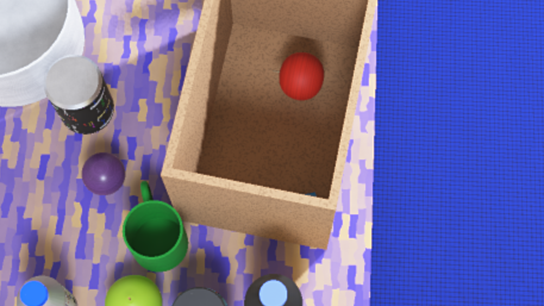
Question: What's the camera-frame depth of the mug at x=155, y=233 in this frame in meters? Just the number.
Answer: 1.37

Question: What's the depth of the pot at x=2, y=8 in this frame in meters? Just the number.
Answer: 1.47

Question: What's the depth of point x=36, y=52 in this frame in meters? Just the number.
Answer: 1.45

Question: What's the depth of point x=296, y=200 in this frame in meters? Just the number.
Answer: 1.16

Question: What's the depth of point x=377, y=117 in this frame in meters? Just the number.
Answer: 2.13

